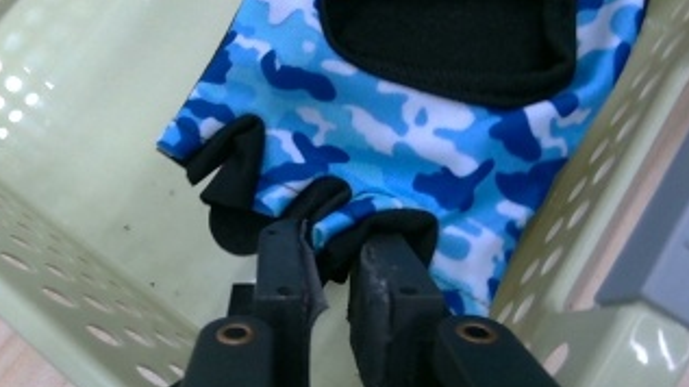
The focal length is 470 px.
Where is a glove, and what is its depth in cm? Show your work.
Pixel: (390, 109)
Edges: (220, 49), (577, 144)
Apparent span = √((577 - 220)² + (144 - 49)²) = 369 px
Physical span ≈ 7.7 cm
Distance from the camera = focal length × physical span / apparent span = 470 × 7.7 / 369 = 9.8 cm
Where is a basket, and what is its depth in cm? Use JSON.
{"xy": [16, 70], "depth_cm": 22.0}
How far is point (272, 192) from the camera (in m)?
0.10
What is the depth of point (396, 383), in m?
0.07
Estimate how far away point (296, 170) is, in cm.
9.9
